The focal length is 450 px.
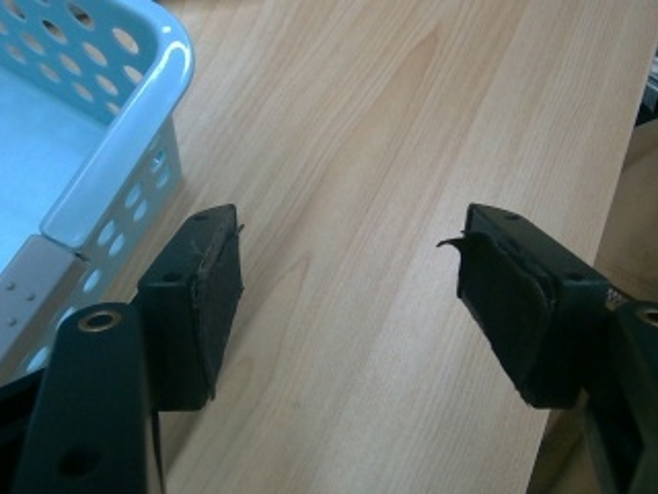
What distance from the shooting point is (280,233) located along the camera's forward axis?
0.632 feet

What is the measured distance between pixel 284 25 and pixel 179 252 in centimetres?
17.6

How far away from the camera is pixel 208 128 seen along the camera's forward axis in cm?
19.9

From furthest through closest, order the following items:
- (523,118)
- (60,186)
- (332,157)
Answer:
(523,118) → (332,157) → (60,186)

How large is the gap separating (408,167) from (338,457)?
13.1 cm

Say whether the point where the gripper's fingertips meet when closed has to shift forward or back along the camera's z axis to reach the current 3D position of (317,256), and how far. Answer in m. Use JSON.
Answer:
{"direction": "forward", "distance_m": 0.085}

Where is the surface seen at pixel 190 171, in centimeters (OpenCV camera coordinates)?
(-6.0, -3.3, 19.2)

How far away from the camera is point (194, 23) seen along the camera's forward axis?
8.39 inches

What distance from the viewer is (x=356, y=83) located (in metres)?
0.221

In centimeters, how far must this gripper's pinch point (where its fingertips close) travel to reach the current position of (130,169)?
5.2

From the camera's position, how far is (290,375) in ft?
0.583

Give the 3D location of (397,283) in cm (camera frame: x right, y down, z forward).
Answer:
(3.0, 1.6, 19.7)

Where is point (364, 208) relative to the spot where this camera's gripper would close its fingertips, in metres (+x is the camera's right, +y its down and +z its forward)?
(0.013, -0.013, 0.095)

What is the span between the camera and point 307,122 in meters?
0.210

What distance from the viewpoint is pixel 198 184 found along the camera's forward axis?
191mm

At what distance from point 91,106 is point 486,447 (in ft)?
0.699

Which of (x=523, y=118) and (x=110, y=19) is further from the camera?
(x=523, y=118)

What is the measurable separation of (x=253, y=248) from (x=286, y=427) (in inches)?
2.87

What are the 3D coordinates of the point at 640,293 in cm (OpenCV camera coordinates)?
(15.8, 2.3, 22.7)

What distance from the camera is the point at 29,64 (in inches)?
6.72

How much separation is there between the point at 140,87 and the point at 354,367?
12.9cm

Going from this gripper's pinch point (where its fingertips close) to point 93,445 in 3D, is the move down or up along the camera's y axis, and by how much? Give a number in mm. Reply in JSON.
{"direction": "down", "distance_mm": 27}

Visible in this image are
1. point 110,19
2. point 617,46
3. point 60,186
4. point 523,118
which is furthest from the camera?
point 617,46

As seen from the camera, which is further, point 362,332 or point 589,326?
point 362,332

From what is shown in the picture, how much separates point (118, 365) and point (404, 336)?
0.145 meters

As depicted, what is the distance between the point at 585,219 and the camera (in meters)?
0.225

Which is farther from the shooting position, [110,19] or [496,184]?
[496,184]
